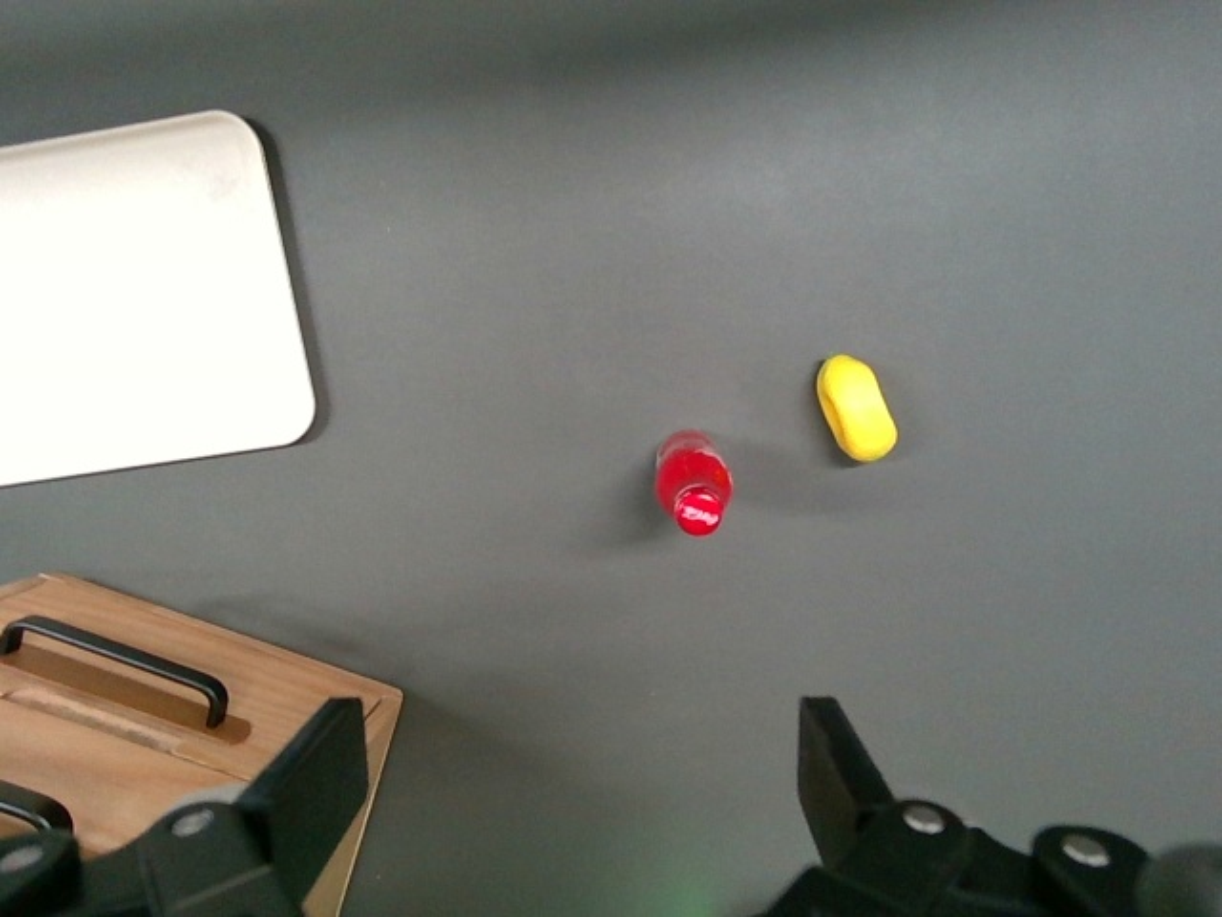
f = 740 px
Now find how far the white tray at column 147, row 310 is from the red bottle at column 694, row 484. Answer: 48.8 cm
